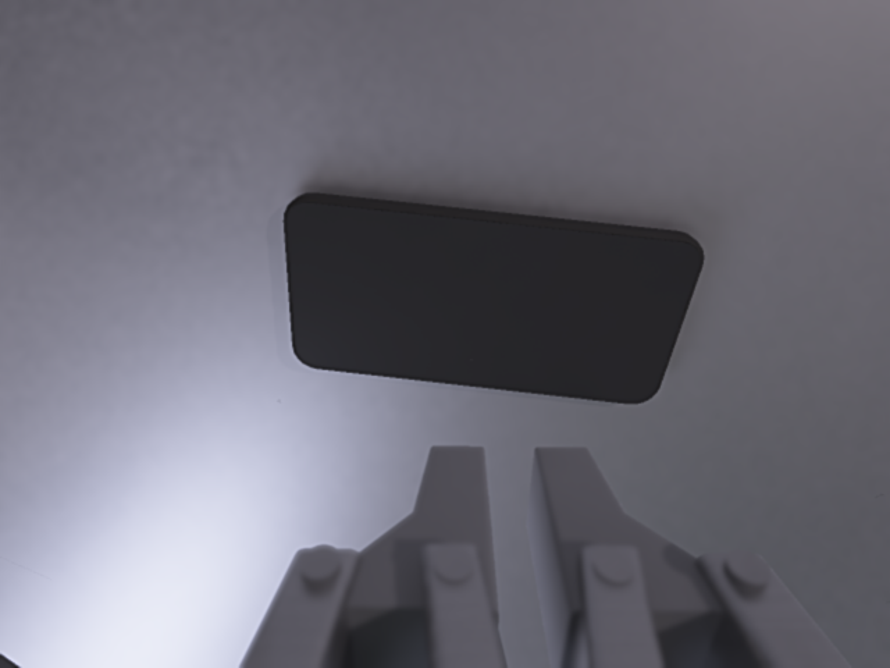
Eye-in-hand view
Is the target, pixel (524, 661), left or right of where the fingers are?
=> right
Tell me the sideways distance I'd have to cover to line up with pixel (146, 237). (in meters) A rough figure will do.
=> 0.13 left
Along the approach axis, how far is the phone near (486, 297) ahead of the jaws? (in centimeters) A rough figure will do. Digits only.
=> 12
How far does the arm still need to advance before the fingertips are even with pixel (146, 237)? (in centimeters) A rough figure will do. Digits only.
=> 13
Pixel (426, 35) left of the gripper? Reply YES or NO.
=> YES.
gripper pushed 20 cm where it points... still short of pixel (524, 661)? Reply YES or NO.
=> NO.
